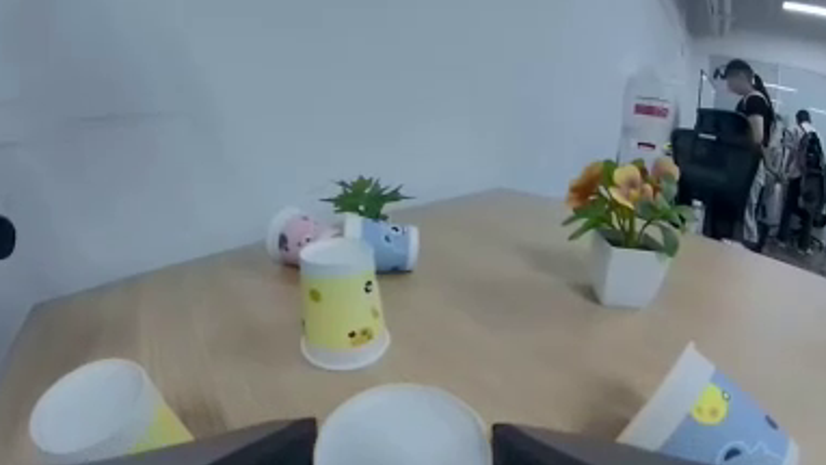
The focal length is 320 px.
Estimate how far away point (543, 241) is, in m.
0.488
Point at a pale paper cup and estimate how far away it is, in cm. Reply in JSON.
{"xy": [403, 457], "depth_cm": 8.8}
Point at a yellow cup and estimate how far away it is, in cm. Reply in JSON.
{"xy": [340, 290], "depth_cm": 22.0}
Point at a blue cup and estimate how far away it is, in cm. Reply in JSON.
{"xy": [392, 241], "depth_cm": 35.9}
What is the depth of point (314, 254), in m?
0.230
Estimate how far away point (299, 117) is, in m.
0.521
